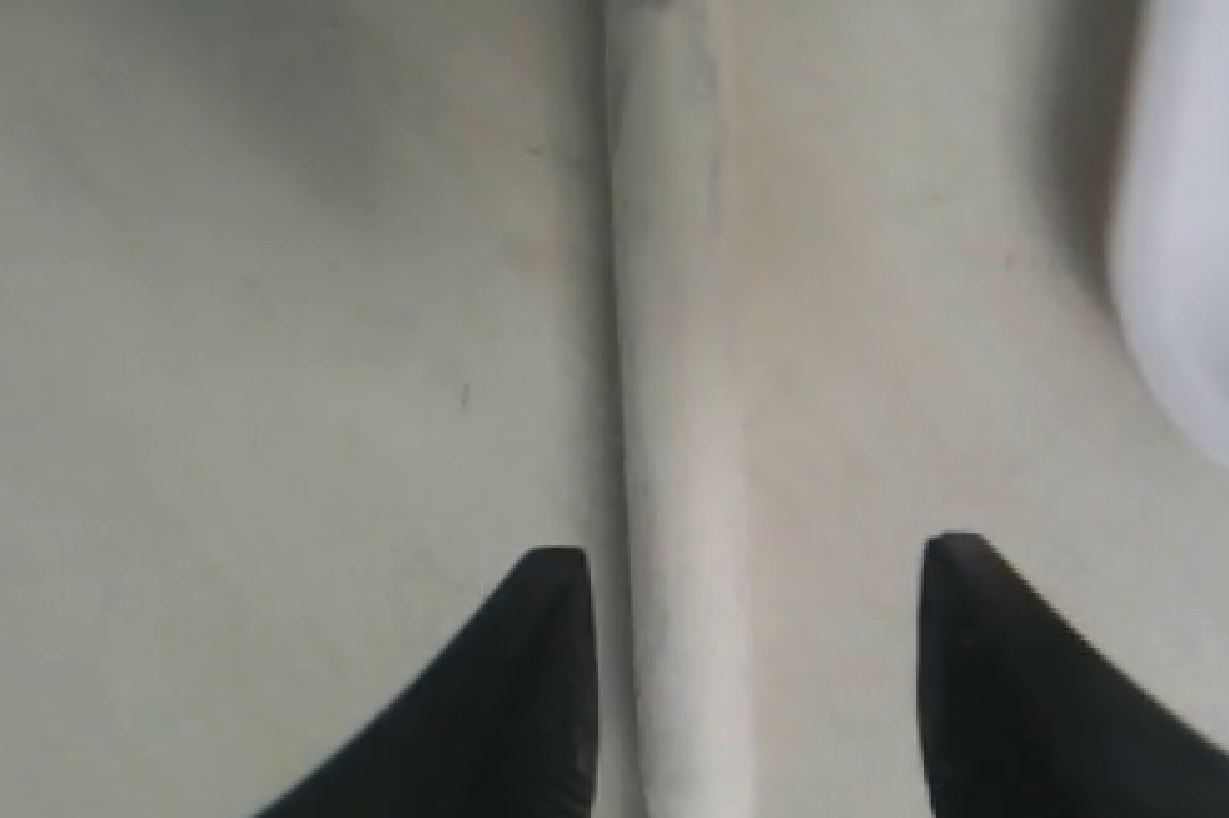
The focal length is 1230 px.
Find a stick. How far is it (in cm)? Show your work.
Pixel: (672, 368)
Endpoints: (620, 341), (730, 338)
Size in pixels = √((730 - 620)² + (341 - 338)²) = 110 px
True size ≈ 1.3 cm
Distance = focal length · true size / size in pixels = 1230 · 1.3 / 110 = 14.5 cm
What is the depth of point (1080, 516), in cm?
15.6
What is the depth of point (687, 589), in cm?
15.7
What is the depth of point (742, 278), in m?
0.152
